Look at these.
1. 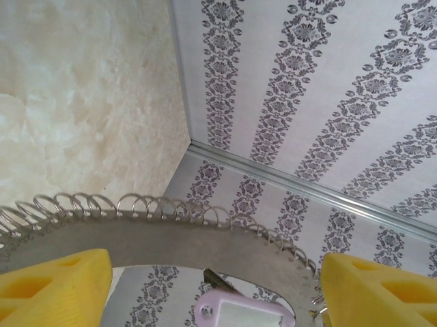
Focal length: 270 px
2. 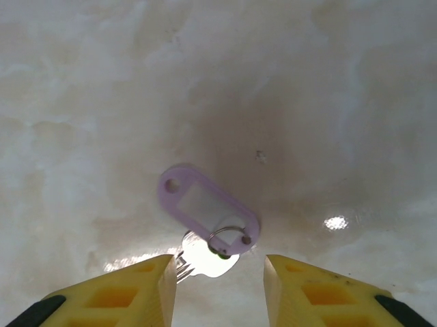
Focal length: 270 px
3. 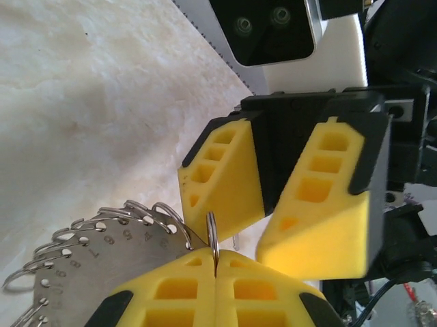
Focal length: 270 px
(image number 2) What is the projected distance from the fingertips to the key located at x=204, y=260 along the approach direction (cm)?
2 cm

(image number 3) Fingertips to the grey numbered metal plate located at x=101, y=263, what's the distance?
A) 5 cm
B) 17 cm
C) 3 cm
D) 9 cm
A) 5 cm

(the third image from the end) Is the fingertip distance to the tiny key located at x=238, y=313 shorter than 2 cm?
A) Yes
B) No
B) No

